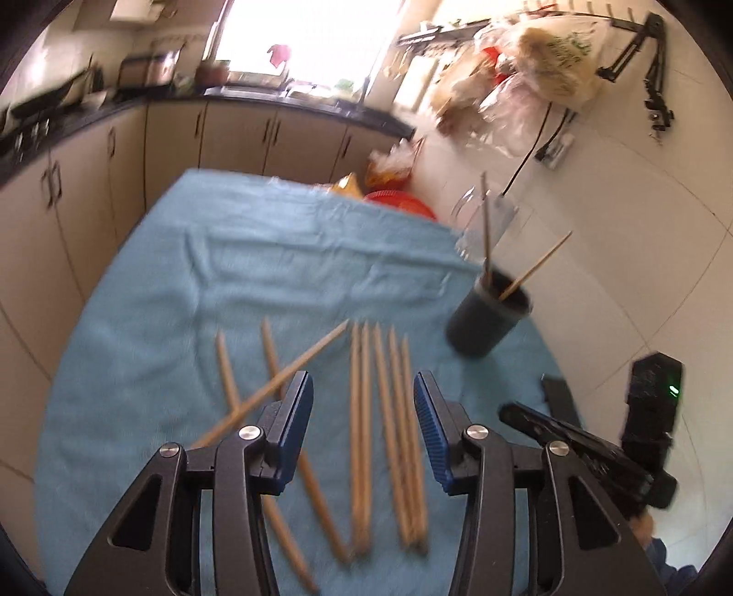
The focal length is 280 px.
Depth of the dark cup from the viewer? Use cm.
31.0 cm.

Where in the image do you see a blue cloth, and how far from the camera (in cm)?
(183, 284), 26.8 cm

